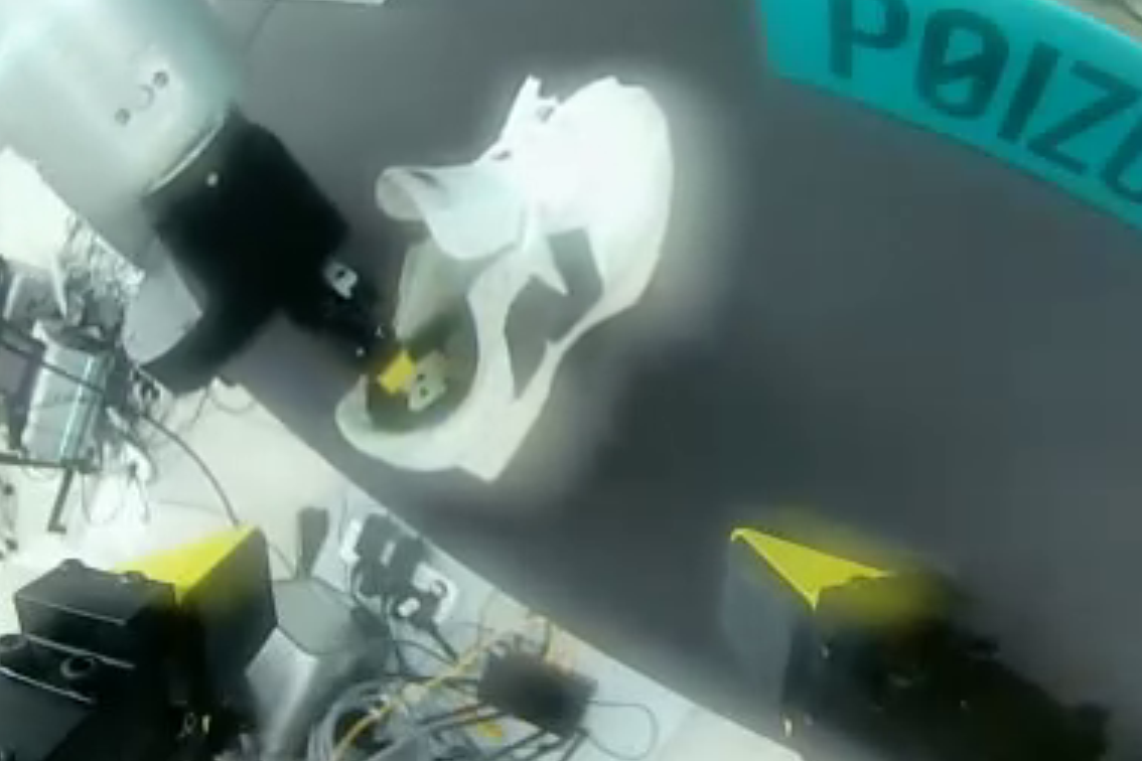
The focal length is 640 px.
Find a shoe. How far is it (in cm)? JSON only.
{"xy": [542, 240], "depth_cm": 35.8}
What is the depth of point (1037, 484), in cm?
27.3
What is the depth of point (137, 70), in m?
0.175
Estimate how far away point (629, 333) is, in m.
0.412
